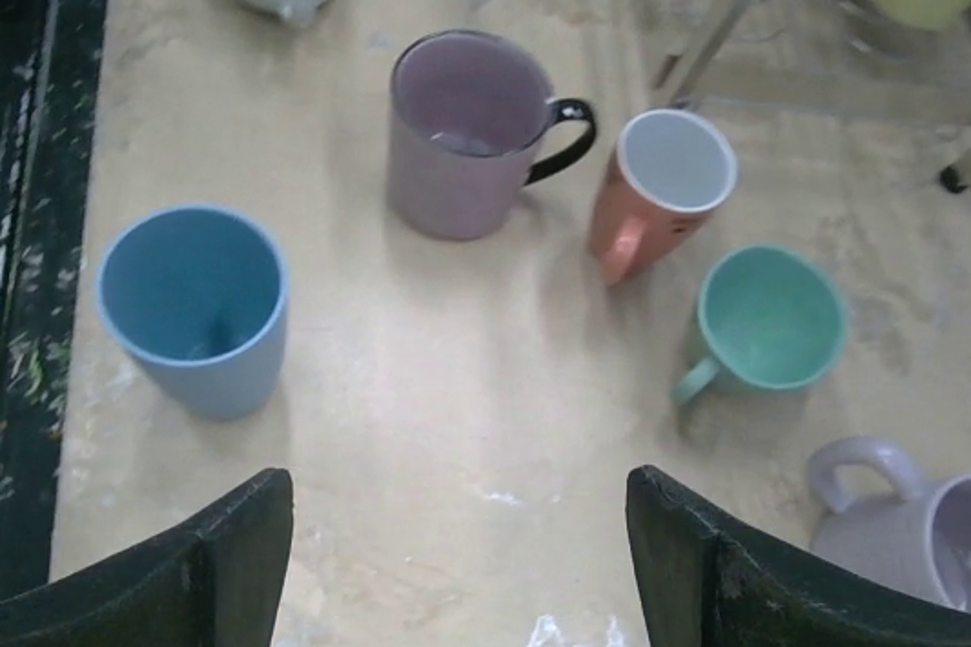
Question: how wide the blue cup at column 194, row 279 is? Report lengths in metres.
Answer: About 0.090 m.

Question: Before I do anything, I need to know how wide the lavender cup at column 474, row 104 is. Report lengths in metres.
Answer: About 0.118 m.

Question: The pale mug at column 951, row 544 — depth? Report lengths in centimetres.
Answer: About 40.4 cm.

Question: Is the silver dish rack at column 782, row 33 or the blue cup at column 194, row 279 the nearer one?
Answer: The blue cup.

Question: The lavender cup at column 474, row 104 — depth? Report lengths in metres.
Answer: About 0.438 m.

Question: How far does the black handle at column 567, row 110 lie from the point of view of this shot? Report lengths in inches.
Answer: About 15.9 in.

